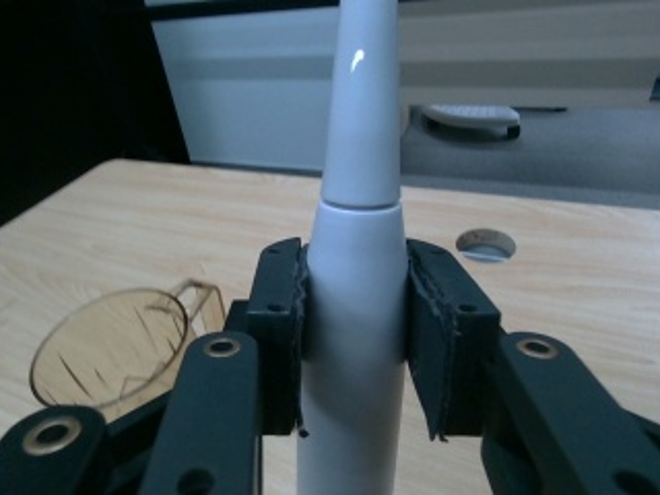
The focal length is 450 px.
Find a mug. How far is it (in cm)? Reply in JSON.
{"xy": [116, 347], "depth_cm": 26.0}
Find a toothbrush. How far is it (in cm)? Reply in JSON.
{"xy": [355, 256], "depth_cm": 8.7}
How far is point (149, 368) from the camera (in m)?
0.273
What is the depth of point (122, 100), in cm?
140.2
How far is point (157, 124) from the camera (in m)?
1.489
